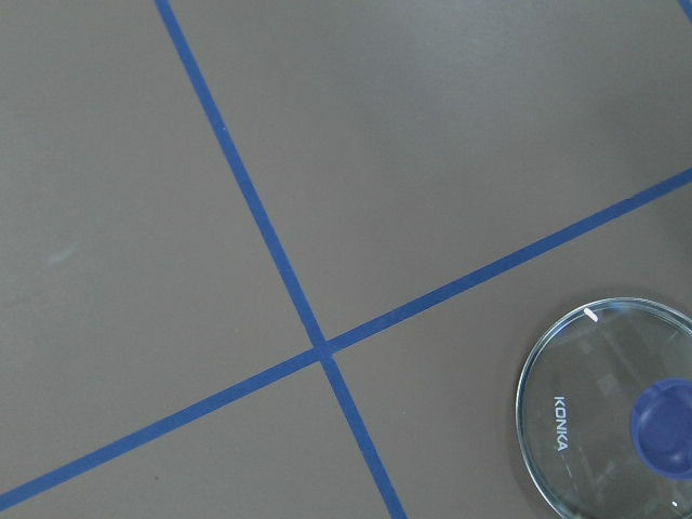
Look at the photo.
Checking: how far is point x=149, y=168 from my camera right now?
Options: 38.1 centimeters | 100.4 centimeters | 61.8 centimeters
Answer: 38.1 centimeters
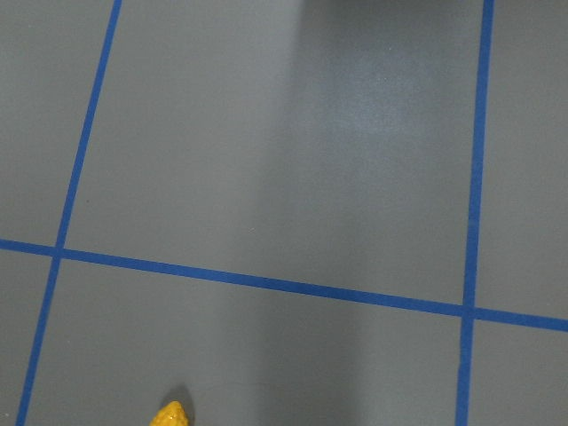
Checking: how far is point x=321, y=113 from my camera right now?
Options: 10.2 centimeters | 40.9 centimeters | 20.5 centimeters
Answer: 40.9 centimeters
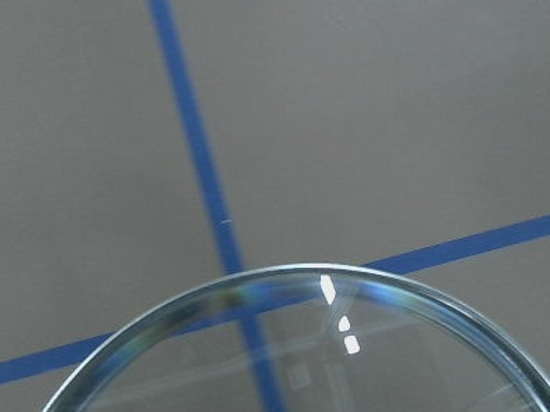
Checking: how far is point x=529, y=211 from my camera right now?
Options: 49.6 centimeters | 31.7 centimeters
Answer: 31.7 centimeters
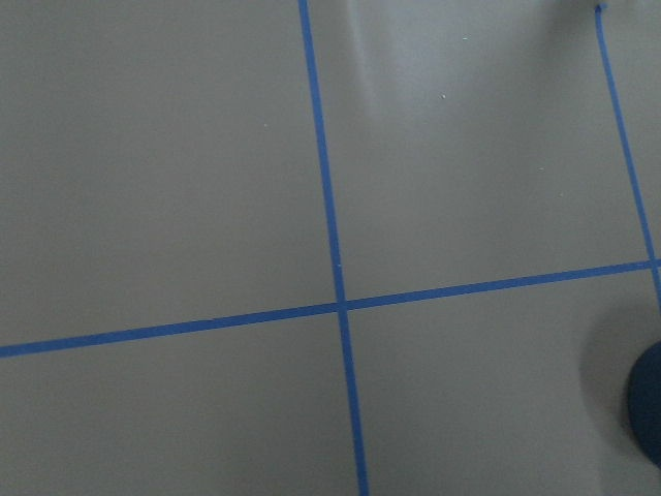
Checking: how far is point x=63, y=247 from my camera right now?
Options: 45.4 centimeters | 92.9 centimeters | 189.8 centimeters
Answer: 45.4 centimeters
